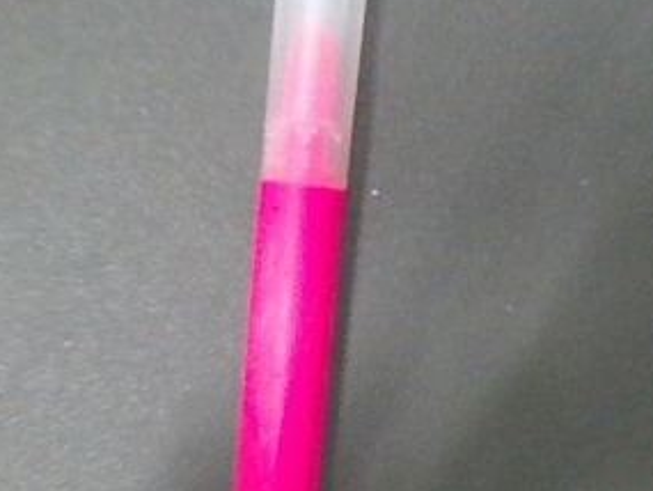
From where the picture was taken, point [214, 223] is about 17.0 cm away.
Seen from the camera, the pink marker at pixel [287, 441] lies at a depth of 15.9 cm.
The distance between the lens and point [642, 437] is 16.6 cm.
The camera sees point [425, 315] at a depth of 16.8 cm.
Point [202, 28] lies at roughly 16.9 cm from the camera.
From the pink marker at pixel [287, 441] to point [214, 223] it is 4.3 cm.
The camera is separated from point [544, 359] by 16.7 cm.
